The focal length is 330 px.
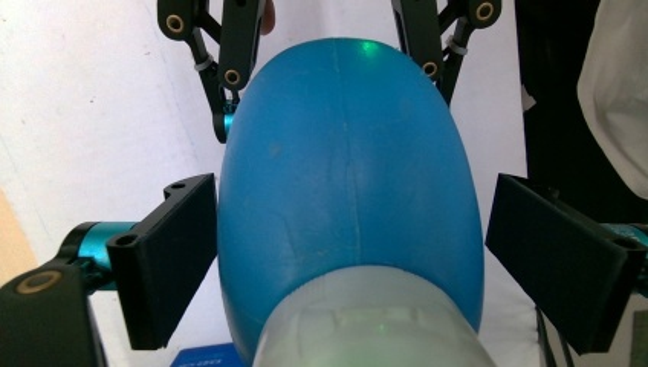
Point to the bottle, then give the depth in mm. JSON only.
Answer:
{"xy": [344, 191], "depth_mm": 66}

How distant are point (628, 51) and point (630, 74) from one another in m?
0.03

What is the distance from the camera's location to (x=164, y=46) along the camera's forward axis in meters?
0.29

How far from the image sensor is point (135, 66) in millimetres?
295

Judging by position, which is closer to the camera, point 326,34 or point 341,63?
point 341,63

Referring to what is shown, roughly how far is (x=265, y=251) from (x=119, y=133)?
31.1cm

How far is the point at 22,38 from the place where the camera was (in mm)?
292

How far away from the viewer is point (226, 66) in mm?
111

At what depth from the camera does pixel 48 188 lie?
12.89 inches

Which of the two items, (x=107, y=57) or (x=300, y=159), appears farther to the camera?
(x=107, y=57)

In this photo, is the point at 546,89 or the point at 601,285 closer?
the point at 601,285

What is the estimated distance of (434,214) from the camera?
6.8cm

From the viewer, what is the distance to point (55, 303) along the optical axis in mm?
55

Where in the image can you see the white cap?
(367, 329)

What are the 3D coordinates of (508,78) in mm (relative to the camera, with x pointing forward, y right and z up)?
(288, 161, 92)

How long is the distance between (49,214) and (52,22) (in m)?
0.18

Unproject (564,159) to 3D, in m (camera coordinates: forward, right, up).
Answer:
(0.427, 0.312, 0.031)

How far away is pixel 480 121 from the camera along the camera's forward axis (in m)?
0.30

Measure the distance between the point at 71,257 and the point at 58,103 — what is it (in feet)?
1.03
